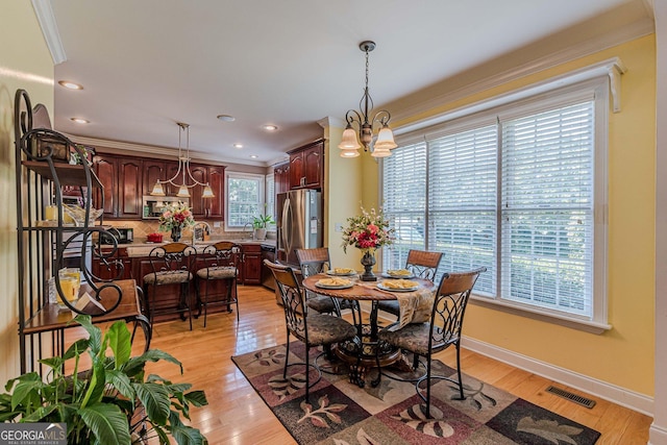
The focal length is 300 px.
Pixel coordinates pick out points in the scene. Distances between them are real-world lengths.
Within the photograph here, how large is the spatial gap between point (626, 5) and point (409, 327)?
266cm

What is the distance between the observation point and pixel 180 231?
480cm

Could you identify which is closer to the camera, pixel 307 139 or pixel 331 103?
pixel 331 103

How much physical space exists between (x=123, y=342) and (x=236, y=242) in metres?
5.35

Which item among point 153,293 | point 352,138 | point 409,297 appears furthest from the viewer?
point 153,293

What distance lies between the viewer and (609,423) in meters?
2.00

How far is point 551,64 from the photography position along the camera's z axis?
2.47 metres

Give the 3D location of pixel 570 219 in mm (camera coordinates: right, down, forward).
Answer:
(1924, -25, 2465)

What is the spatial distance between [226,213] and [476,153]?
5311 millimetres

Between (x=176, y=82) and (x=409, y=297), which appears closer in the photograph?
(x=409, y=297)

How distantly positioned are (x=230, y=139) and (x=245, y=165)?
5.85 ft

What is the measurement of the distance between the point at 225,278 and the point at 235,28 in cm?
305

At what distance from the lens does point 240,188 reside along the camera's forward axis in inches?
276

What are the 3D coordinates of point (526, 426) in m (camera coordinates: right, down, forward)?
(1.25, 1.32, 1.97)

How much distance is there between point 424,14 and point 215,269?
145 inches

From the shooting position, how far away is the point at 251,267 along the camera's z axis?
20.2ft

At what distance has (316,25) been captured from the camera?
224 cm

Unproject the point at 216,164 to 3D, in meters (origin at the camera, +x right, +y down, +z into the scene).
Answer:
(-2.52, -1.25, 6.53)

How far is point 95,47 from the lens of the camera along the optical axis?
8.25 feet

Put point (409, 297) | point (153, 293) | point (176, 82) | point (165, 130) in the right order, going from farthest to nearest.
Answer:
point (165, 130) > point (153, 293) > point (176, 82) > point (409, 297)

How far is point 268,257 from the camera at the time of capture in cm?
598

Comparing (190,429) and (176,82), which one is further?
(176,82)

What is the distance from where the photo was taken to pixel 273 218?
7016 millimetres
